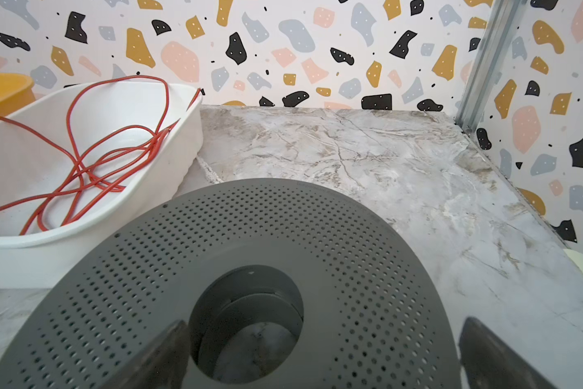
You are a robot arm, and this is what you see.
Lateral shift needed to align the end effector with the white plastic tub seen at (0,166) (cm)? Answer: 28.9 centimeters to the left.
I need the approach-axis distance from the fingertips to the white plastic tub. Measure in cm. Answer: Approximately 16.7 centimeters.
